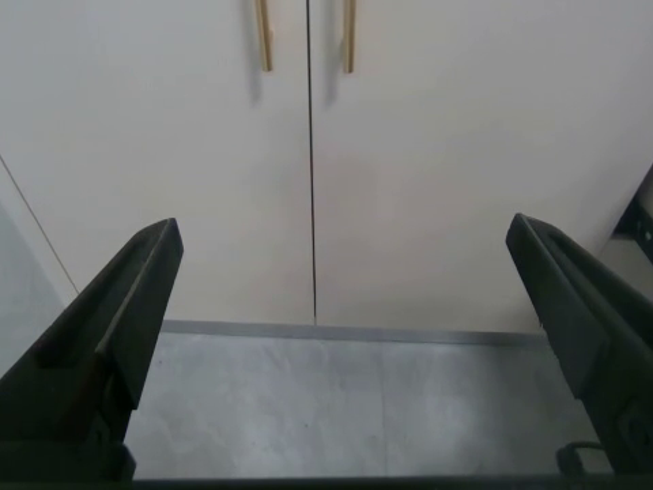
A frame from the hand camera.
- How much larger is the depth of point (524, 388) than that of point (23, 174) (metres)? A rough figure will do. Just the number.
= 0.23
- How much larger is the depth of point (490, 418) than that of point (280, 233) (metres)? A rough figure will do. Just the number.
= 0.13
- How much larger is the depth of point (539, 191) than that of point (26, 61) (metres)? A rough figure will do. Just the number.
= 0.10
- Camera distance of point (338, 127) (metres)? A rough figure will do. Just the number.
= 0.50
